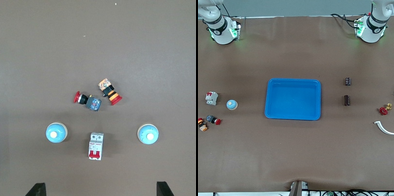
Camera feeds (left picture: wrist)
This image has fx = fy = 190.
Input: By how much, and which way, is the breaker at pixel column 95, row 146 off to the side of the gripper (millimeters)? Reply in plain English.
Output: The side-to-side move that centers the gripper on the breaker at pixel column 95, row 146 is 36 mm left.
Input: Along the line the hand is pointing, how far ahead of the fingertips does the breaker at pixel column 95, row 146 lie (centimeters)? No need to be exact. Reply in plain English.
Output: In the pointing direction, the distance still to close between the jaws and the breaker at pixel column 95, row 146 is 37 cm.
